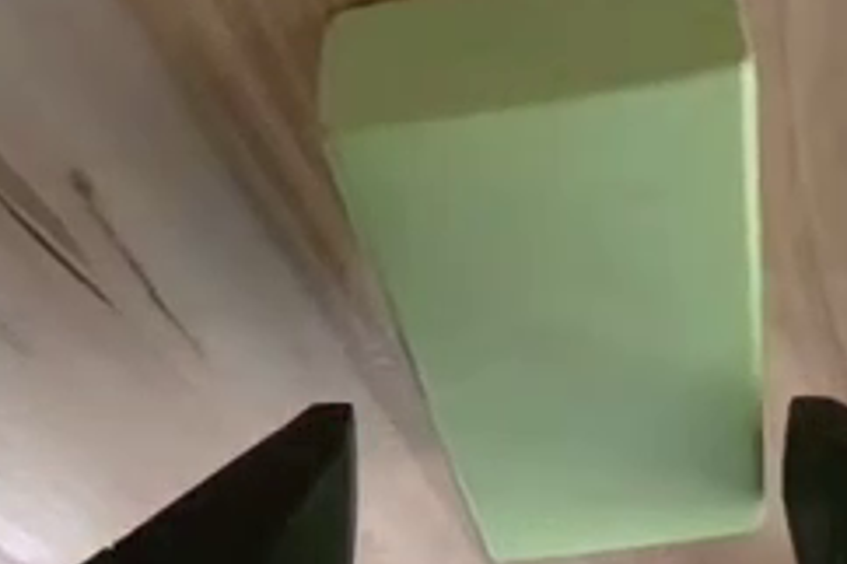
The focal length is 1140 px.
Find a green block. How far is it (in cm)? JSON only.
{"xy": [537, 103], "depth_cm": 7.6}
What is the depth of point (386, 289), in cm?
8.8
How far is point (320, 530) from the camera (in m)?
0.088
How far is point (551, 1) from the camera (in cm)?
8.1
